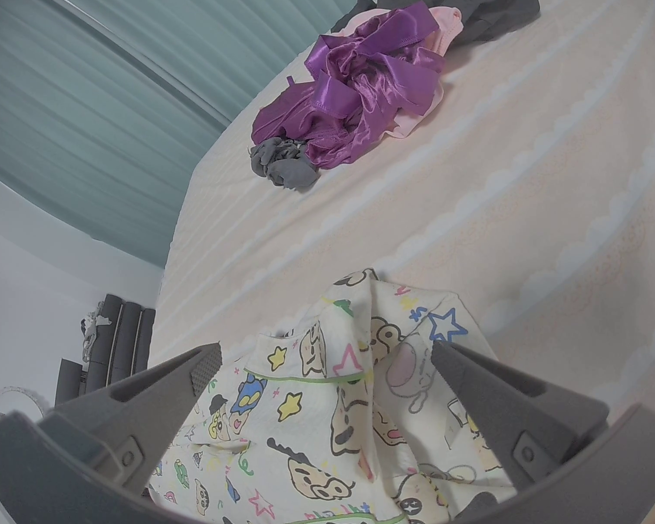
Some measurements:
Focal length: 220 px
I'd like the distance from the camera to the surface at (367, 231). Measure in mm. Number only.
202
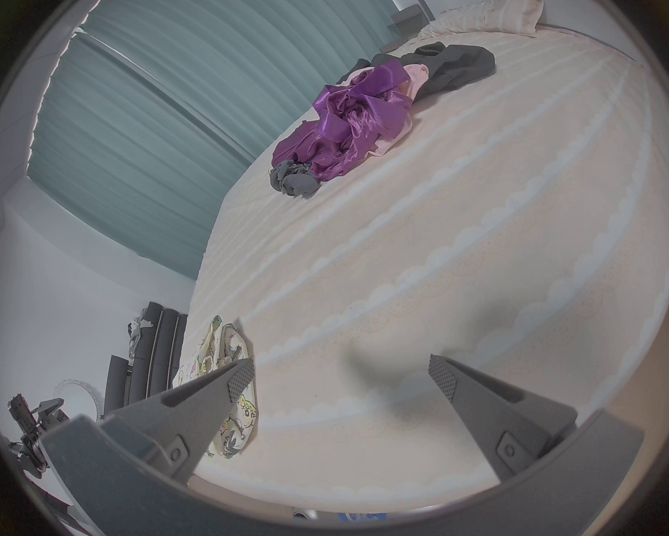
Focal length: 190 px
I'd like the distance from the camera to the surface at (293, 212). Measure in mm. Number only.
333
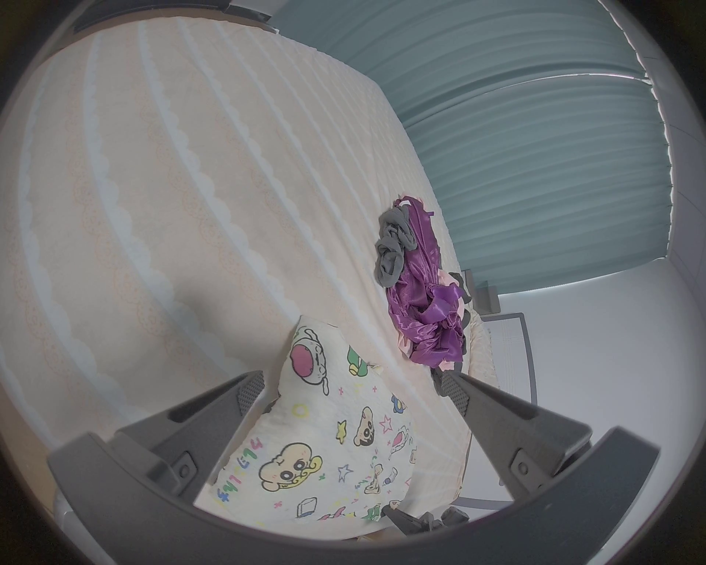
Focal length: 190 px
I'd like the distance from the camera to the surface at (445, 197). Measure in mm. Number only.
1329
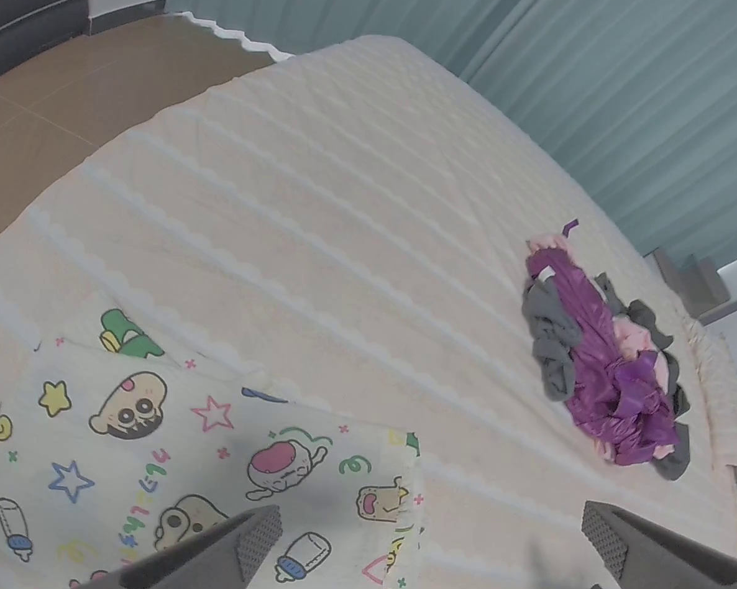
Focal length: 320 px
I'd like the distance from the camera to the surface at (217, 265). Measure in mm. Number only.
291
